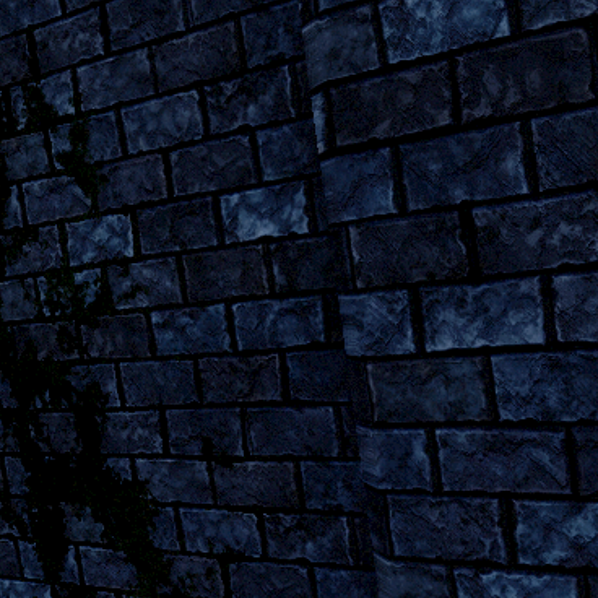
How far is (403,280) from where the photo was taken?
133 centimetres

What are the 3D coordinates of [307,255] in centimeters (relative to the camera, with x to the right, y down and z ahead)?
(4, -15, 178)

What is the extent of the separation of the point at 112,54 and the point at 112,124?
26 cm

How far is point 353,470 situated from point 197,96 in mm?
1420

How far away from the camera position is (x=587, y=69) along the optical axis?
106 cm

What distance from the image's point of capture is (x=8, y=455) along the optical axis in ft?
8.55

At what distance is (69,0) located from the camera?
82.1 inches

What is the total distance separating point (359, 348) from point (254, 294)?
0.59 meters

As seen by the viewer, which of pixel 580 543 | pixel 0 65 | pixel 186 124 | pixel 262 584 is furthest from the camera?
pixel 0 65

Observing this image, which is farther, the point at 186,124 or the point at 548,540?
the point at 186,124

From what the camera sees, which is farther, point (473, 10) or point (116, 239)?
point (116, 239)

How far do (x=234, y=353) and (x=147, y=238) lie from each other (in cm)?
56

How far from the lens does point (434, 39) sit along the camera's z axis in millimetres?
1204

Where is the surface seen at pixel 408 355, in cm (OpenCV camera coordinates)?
(30, 14, 136)

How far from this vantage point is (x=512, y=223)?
1.19 metres

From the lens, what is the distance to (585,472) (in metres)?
1.20

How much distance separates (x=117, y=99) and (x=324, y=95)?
40.6 inches

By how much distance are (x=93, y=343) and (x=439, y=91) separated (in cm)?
171

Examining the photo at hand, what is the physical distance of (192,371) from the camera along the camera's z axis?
207 centimetres

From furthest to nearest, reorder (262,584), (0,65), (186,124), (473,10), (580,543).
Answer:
1. (0,65)
2. (262,584)
3. (186,124)
4. (580,543)
5. (473,10)

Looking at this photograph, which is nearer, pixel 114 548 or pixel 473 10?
pixel 473 10

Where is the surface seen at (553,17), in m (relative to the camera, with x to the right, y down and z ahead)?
(0.58, -0.65, 1.07)

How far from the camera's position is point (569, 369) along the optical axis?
118cm
